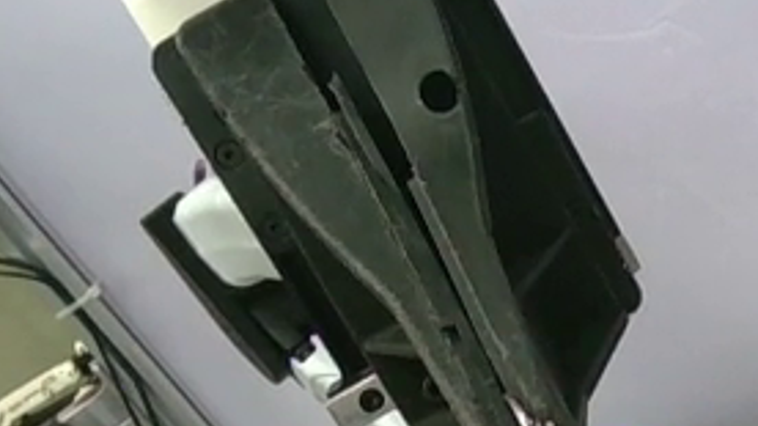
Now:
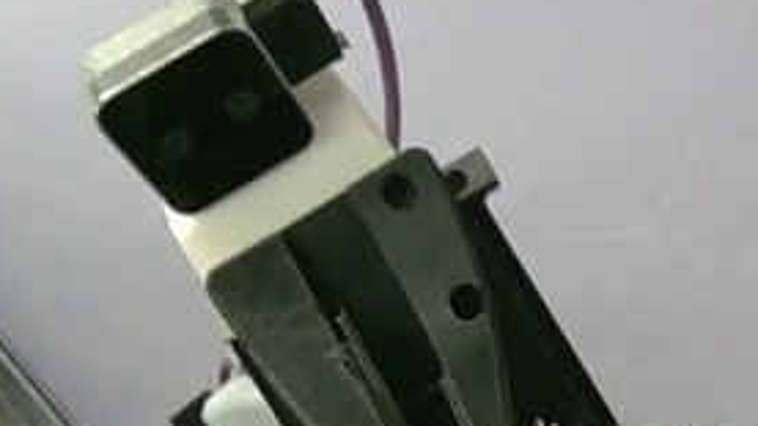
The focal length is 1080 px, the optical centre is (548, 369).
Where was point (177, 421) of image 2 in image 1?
[148, 224]
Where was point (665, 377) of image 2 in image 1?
[663, 194]
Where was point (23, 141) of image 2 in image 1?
out of view
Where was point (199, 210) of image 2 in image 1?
out of view
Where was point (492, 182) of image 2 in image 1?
out of view
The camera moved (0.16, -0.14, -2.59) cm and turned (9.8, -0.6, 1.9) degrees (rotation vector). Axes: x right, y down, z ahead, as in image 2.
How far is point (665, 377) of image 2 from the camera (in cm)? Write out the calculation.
Same point in image 1: (663, 194)
Lens distortion: small
Without the rotation = (663, 194) rotated by (-9.8, 0.6, -1.9) degrees = (670, 376)
Disparity in x = 670 - 665 = 5 px, too small to triangulate
Estimated depth: about 85.9 cm
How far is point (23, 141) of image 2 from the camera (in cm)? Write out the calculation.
Same point in image 1: out of view, so can't triangulate
Estimated depth: about 76.5 cm
